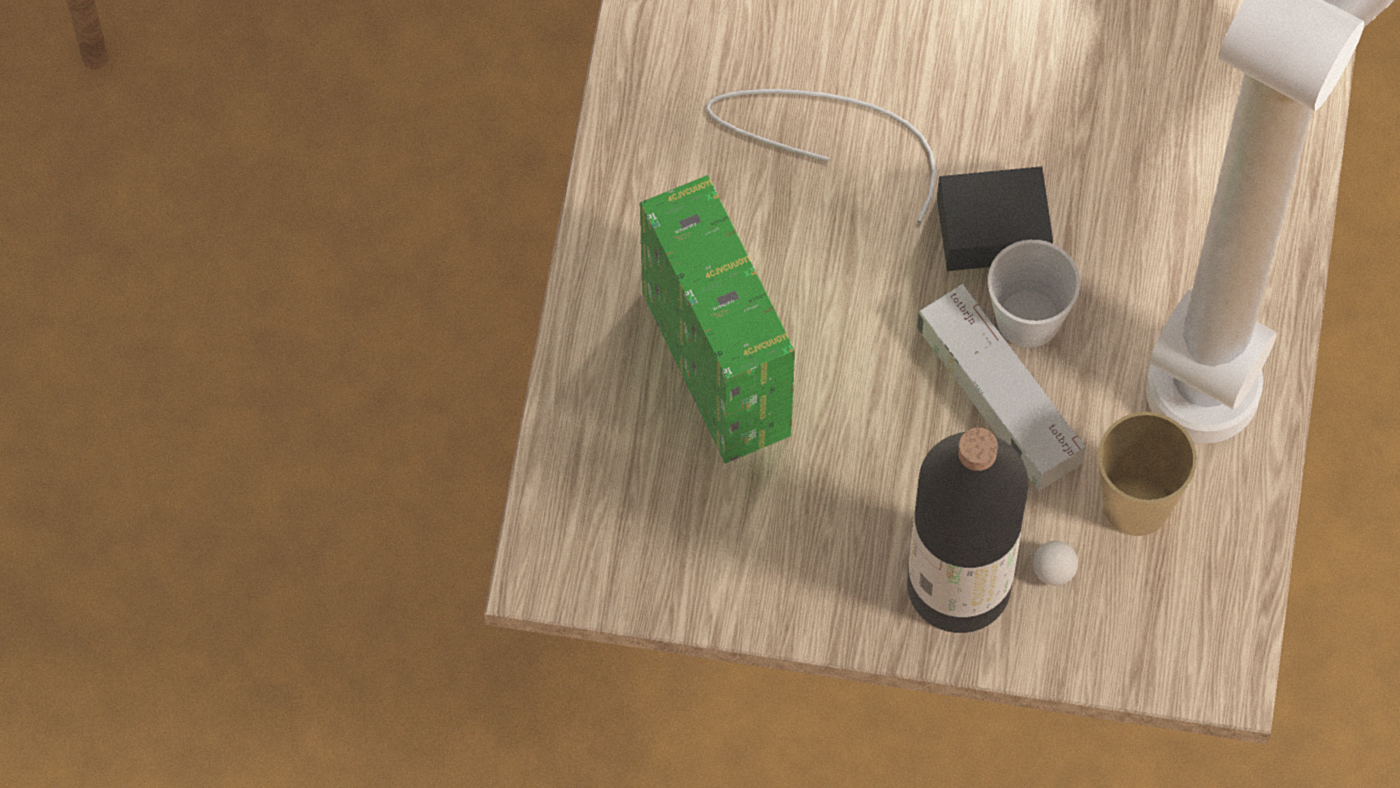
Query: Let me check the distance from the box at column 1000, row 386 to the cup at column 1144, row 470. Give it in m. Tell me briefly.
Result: Straight line: 0.14 meters.
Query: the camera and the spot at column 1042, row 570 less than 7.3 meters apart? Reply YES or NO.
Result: YES
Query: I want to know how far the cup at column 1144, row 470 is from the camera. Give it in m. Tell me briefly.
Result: 4.18 meters or so.
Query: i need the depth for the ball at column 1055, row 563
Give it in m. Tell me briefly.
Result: About 4.13 meters from the camera.
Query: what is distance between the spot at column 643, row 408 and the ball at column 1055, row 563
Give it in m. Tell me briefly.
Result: Roughly 0.38 meters.
